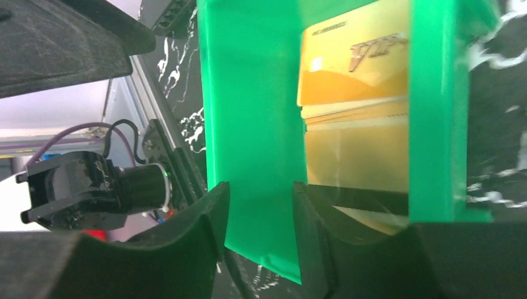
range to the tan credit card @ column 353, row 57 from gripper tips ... 9.3 centimetres
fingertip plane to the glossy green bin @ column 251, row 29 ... 7.5 centimetres
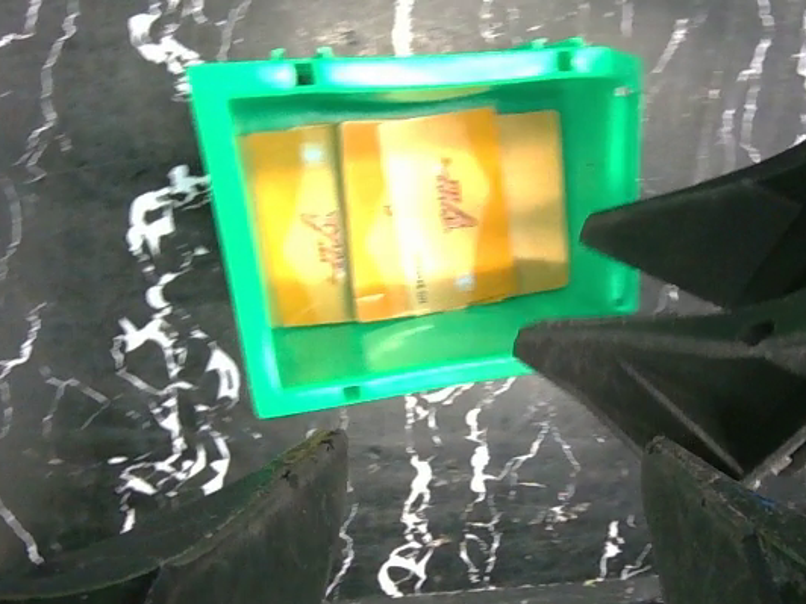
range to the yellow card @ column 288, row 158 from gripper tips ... 18.4 centimetres
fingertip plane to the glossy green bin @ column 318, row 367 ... 8.2 centimetres
